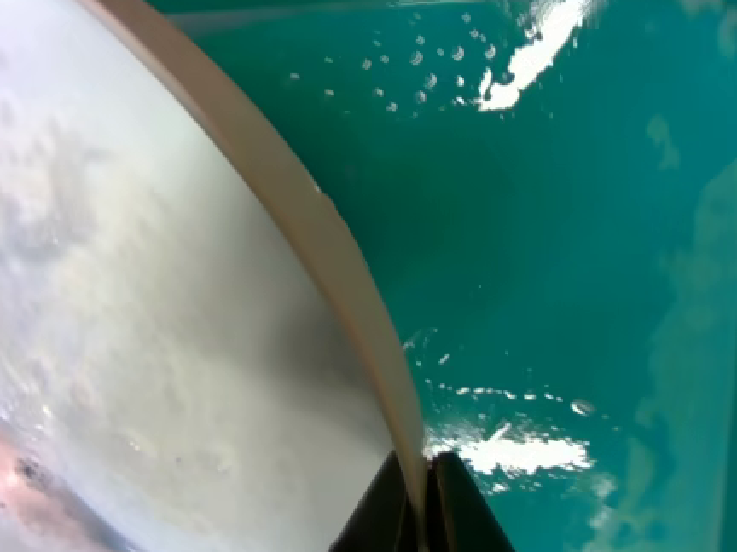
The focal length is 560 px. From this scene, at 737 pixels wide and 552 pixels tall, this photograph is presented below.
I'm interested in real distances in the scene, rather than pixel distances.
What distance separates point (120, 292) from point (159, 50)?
0.049m

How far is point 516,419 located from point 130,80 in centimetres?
18.5

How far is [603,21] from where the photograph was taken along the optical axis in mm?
178

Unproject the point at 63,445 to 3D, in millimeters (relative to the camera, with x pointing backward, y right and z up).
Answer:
(-141, -74, -41)

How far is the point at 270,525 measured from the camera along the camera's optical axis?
0.436ft

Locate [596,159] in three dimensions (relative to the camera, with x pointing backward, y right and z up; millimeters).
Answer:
(-189, 81, 41)

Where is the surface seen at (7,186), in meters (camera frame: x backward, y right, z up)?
(-0.109, -0.067, 0.017)

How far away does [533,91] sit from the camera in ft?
0.616

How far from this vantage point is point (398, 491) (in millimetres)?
76

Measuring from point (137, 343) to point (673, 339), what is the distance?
0.597 ft

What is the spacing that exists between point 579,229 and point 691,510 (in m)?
0.129

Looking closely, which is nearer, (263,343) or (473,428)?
(263,343)

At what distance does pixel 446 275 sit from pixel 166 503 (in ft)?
0.393

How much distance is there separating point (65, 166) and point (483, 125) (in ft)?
0.445

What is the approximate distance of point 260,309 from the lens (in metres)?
0.104

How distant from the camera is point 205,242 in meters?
0.101

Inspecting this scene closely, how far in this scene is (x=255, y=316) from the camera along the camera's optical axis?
105mm

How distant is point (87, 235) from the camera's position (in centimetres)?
10.9

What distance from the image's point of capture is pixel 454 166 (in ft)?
0.655

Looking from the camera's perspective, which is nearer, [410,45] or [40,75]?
[40,75]
